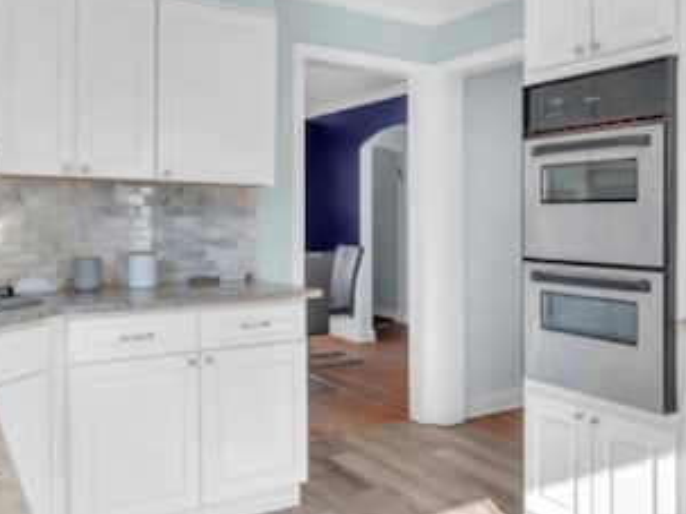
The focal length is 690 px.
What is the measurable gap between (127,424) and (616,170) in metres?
1.99

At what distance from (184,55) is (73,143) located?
607 mm

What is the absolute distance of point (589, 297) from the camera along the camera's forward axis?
2.37 m

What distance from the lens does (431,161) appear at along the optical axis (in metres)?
4.05

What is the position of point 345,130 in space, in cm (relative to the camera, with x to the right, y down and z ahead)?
(4, -137, 733)

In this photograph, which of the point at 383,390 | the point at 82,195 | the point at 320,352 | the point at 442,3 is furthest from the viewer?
the point at 320,352

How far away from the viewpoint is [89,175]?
284cm

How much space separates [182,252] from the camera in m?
3.36

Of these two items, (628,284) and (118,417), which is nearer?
(628,284)

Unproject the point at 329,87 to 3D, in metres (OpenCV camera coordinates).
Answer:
(-0.11, -1.55, 6.16)

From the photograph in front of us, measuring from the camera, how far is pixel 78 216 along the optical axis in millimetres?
3126

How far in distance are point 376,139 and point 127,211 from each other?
4.42 meters

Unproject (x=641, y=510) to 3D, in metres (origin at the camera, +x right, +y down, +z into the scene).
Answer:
(0.98, 0.83, 2.25)

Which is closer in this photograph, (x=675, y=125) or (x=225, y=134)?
(x=675, y=125)

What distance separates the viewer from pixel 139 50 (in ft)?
9.53

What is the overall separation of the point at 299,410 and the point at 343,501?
1.48 ft

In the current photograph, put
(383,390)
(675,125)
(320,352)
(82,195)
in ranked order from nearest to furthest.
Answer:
(675,125)
(82,195)
(383,390)
(320,352)

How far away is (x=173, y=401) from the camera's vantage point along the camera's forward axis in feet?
9.01

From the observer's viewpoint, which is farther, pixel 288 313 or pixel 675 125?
pixel 288 313

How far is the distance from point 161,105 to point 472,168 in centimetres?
208

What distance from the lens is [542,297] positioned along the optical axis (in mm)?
2555

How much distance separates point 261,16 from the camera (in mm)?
3185

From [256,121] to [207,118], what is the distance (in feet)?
0.78
